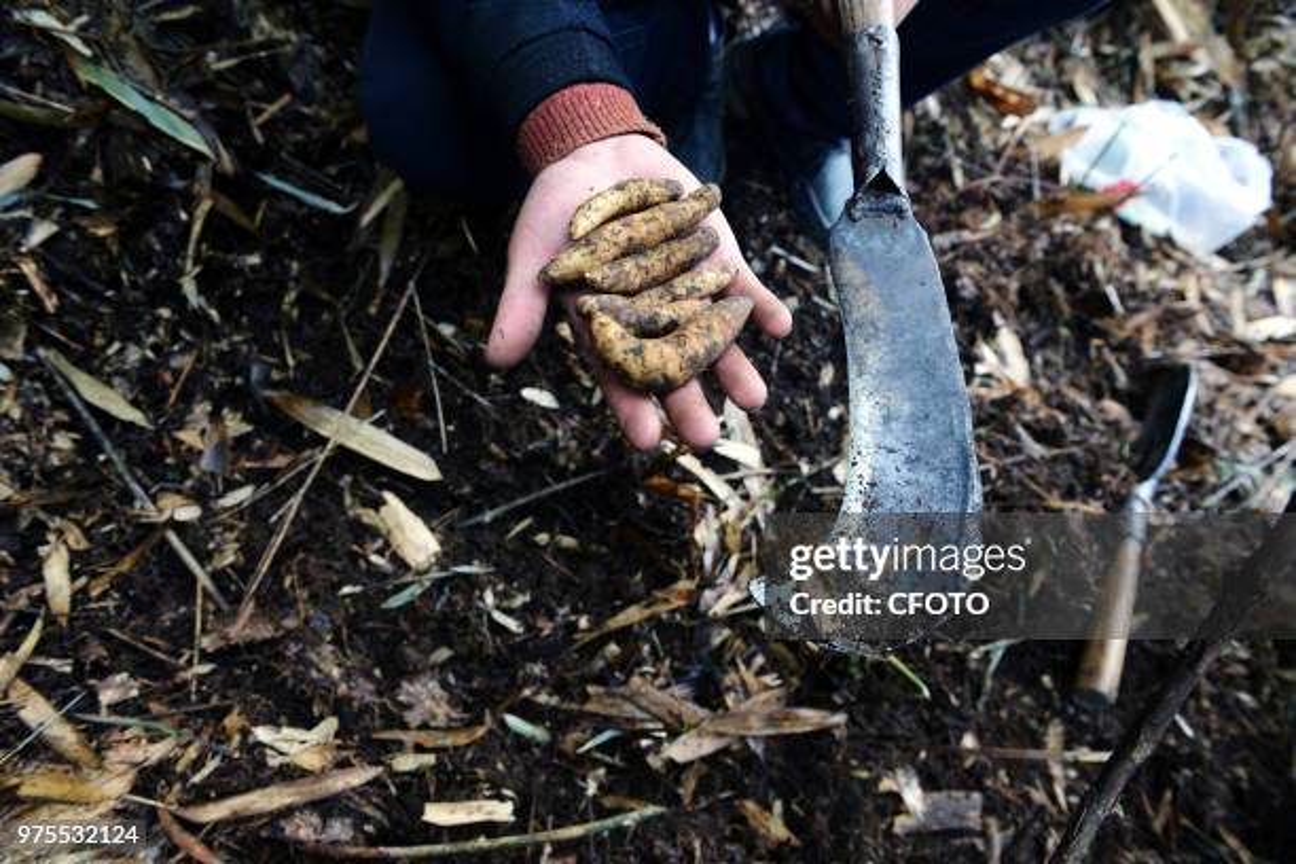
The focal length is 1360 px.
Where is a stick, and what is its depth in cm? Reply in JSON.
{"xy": [325, 456], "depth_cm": 85.7}
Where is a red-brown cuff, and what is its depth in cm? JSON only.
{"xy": [579, 123], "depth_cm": 80.6}
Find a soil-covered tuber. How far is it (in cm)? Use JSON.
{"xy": [632, 236], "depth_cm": 78.5}
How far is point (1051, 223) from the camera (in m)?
1.159
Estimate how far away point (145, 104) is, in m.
0.898
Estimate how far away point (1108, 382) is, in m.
1.098
